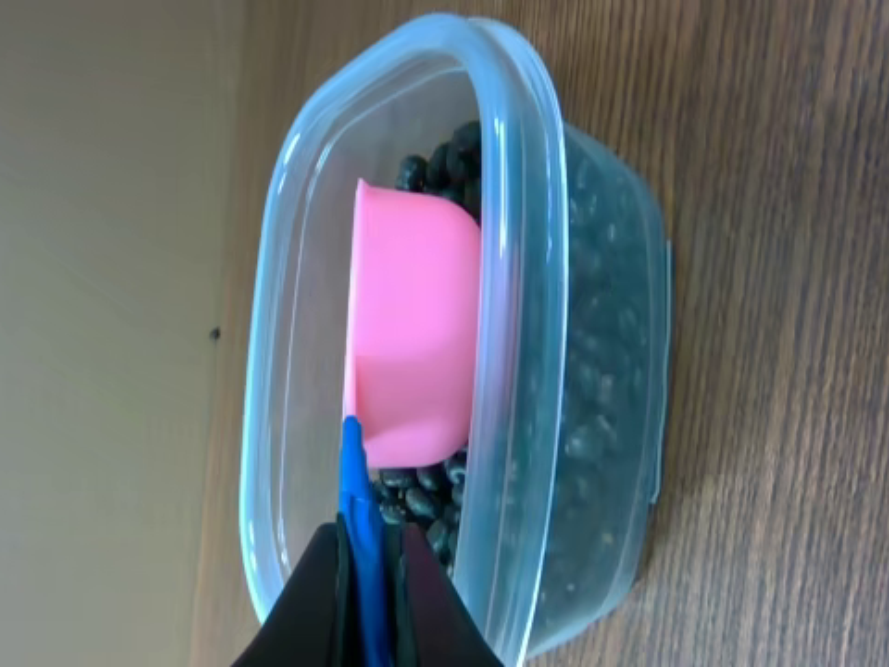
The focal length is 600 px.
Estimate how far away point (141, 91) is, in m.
0.452
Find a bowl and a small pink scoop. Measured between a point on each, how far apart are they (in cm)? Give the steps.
Bowl: at (480, 75), depth ~ 11.2 cm
Small pink scoop: at (413, 241), depth ~ 12.7 cm
Difference across the image ~ 3.1 cm
Depth difference = 12.7 - 11.2 = 1.5 cm
Total distance = sqrt(difference across the image**2 + depth difference**2) = sqrt(3.1**2 + 1.5**2) = 3.4 cm
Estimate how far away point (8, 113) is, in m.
0.408
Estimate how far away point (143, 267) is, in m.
0.458
